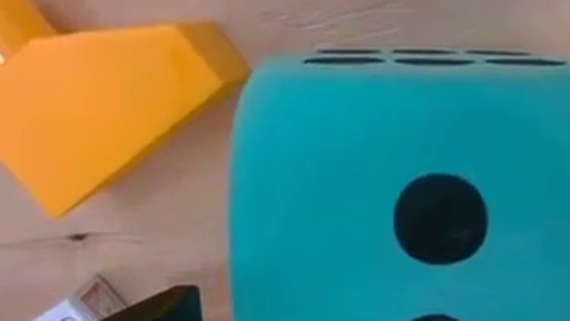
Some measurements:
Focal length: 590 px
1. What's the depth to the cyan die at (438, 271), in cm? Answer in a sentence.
Along the camera's viewing axis, the cyan die at (438, 271) is 10.5 cm out.
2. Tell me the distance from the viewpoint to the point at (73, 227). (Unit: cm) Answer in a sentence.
The distance from the camera to the point at (73, 227) is 20.6 cm.
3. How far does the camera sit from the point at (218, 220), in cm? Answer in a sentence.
The distance from the camera to the point at (218, 220) is 19.7 cm.
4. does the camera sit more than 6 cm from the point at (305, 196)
Yes.
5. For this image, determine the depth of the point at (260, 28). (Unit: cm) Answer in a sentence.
From the lens, the point at (260, 28) is about 17.9 cm away.
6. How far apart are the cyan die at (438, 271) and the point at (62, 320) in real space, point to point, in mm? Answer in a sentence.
Measured point to point, the cyan die at (438, 271) and the point at (62, 320) are 136 mm apart.
